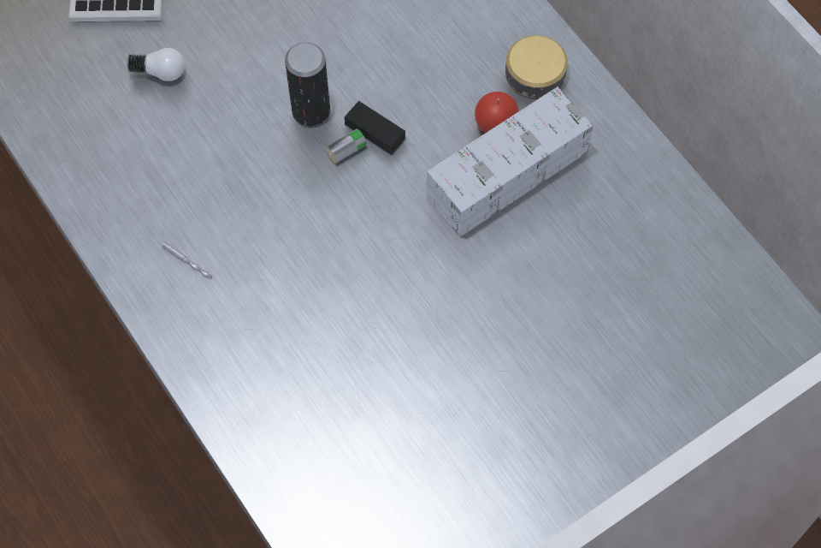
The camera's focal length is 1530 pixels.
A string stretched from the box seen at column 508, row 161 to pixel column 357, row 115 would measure 0.23 meters.
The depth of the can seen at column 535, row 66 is 2.10 meters.
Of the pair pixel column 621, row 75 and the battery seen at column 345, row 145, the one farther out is pixel column 621, row 75.
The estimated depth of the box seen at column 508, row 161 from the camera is 1.99 meters.
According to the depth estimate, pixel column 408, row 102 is 2.12 meters from the camera.
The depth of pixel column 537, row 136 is 2.01 meters.
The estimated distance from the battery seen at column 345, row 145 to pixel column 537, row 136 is 0.26 meters.
